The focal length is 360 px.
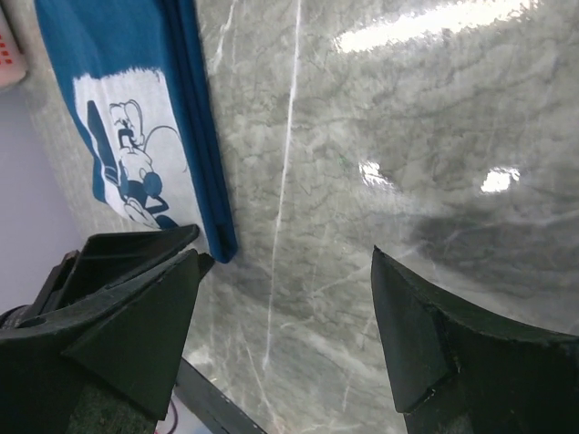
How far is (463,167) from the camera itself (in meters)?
0.125

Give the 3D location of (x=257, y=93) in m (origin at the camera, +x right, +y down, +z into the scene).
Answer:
(-0.017, -0.065, 0.189)

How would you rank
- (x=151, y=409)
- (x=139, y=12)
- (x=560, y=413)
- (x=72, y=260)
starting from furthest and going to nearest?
(x=72, y=260), (x=139, y=12), (x=151, y=409), (x=560, y=413)

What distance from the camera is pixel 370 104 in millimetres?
143

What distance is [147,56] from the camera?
0.225 metres

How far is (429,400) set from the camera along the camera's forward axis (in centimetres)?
8.3

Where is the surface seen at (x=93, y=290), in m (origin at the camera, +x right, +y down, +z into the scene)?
(-0.127, 0.048, 0.233)

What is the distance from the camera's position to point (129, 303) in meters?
0.091

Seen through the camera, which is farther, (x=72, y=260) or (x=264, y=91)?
(x=72, y=260)

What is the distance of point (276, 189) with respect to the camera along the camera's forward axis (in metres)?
0.208

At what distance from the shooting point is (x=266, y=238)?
234 mm

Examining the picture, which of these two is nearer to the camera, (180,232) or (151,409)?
(151,409)

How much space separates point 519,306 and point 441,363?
7.4 centimetres

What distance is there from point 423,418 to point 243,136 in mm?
169

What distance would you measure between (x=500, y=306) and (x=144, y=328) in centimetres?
12.5

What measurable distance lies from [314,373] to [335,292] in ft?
0.283

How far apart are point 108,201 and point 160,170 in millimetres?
128

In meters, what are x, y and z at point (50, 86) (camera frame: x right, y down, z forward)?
(-0.323, -0.177, 0.484)

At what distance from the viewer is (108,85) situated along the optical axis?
0.272 metres

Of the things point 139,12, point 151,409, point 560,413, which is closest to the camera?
point 560,413

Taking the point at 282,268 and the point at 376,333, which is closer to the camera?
the point at 376,333

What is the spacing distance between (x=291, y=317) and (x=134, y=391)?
0.164 meters

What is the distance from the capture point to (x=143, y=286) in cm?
10.4
